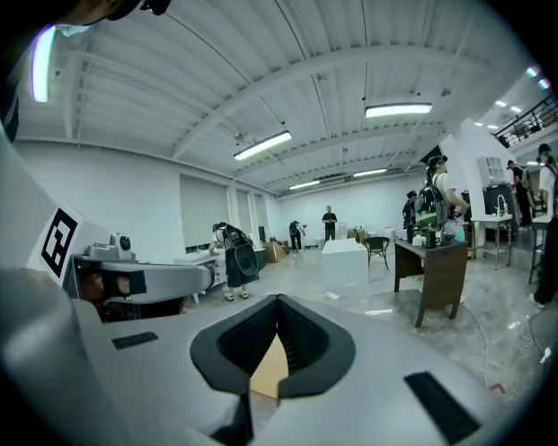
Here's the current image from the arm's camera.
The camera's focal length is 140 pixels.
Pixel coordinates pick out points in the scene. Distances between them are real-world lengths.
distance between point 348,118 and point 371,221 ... 3.89 m
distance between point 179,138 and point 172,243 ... 1.88 m
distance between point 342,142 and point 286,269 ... 3.28 m
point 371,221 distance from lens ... 4.54 m
